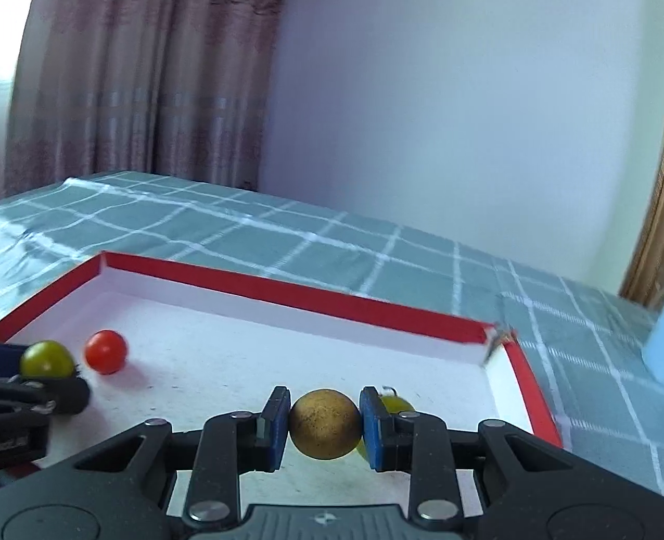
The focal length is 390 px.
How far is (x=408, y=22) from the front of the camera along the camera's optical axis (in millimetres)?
981

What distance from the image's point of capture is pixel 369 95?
1.113 m

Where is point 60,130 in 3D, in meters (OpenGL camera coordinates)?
(-0.699, 0.381, -0.787)

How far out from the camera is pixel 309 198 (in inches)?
51.90

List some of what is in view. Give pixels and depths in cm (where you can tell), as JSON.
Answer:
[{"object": "round brown fruit", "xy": [324, 423], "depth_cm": 12.0}, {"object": "yellow-green fruit", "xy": [398, 404]}]

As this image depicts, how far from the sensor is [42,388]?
12.5 centimetres

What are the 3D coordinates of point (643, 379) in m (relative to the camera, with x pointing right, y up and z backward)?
(0.336, -0.107, -0.304)

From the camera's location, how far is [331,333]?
280 mm

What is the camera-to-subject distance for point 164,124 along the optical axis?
3.268 feet

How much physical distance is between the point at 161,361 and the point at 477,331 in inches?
8.72

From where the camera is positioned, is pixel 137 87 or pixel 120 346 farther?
pixel 137 87

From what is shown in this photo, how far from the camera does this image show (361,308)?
277 mm

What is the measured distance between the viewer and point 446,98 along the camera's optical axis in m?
0.996

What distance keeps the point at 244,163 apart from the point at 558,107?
1.052 metres

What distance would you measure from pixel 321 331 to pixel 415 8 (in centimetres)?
110.5

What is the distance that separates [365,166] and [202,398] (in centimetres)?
107.3

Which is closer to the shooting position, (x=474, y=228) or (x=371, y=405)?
(x=371, y=405)

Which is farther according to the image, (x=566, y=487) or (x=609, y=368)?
(x=609, y=368)
